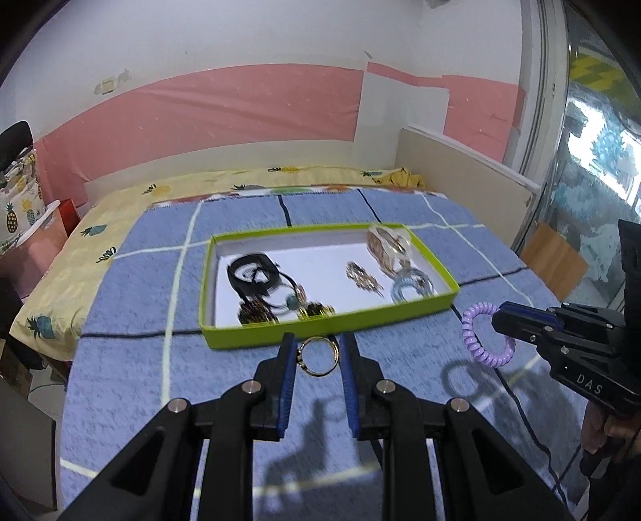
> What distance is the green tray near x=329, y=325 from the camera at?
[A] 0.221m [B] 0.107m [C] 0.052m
A
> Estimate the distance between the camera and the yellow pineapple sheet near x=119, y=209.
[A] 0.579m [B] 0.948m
B
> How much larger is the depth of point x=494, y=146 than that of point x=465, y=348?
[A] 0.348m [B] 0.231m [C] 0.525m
C
